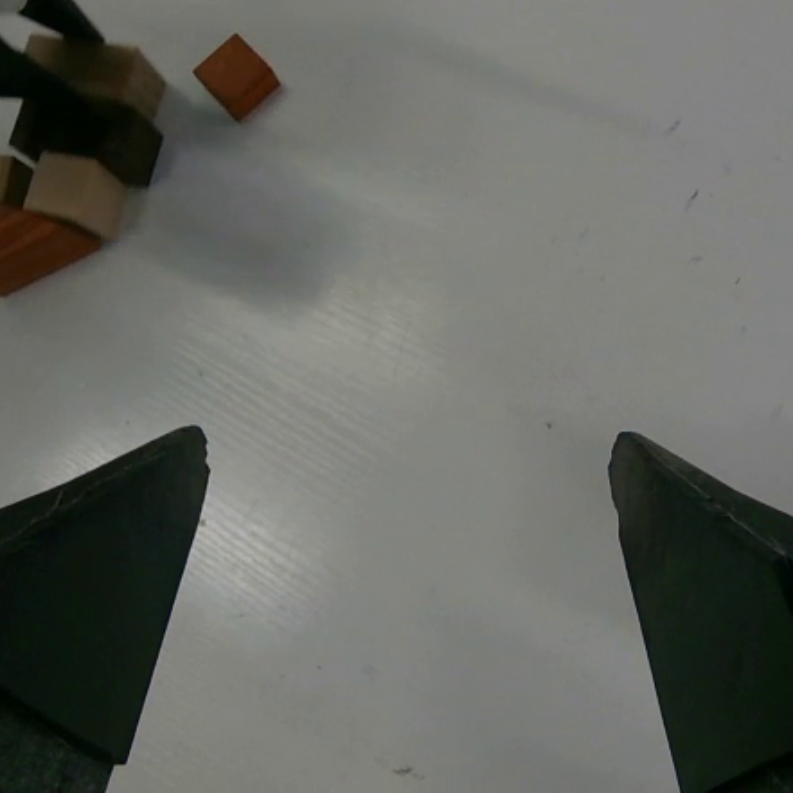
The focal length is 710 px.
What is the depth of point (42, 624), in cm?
8.9
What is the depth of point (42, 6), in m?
0.31
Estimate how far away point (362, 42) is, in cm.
35.5
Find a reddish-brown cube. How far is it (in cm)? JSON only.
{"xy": [234, 74], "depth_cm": 34.5}
